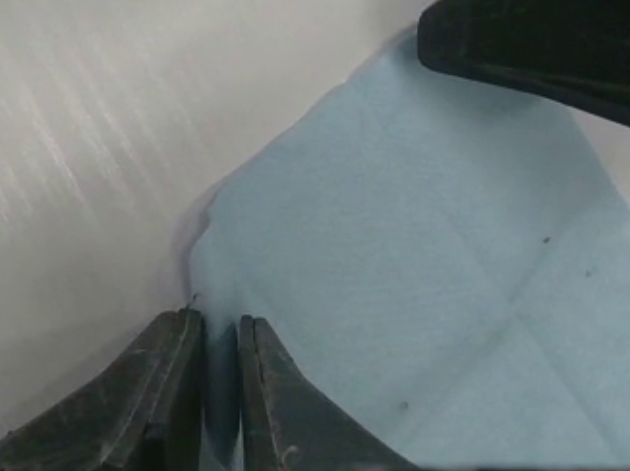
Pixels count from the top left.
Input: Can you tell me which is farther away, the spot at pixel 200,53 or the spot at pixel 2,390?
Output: the spot at pixel 200,53
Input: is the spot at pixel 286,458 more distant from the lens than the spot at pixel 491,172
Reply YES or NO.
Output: NO
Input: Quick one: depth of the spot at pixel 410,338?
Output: 17.8 cm
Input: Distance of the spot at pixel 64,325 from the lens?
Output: 14.2 cm
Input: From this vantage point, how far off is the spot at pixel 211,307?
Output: 15.6 cm
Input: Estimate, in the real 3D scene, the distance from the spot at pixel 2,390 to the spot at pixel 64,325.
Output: 1.7 cm
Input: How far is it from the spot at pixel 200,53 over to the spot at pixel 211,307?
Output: 5.4 cm
